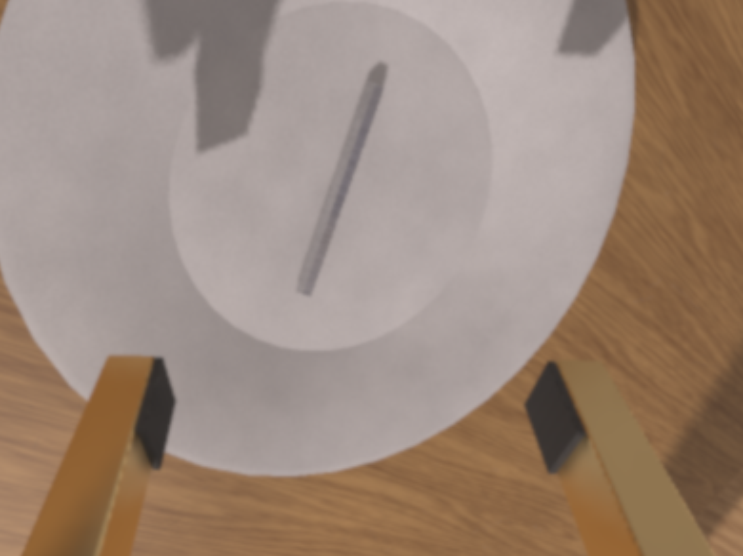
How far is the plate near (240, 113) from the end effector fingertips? about 7.6cm
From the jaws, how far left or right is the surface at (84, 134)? left by 6.0cm
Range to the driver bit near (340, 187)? about 14.4cm
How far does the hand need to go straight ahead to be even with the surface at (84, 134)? about 4.4cm
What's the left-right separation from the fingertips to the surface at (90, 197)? left by 6.1cm
